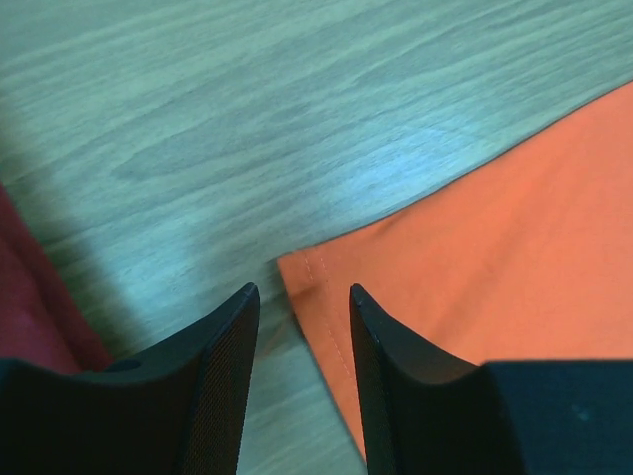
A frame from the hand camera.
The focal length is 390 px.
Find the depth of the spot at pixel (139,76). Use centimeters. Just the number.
16.5

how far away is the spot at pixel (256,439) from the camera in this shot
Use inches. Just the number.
7.1

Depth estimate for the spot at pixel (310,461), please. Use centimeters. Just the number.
18.4

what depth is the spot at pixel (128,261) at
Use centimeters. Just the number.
16.7

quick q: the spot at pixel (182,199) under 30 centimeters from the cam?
yes

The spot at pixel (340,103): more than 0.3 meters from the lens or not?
no

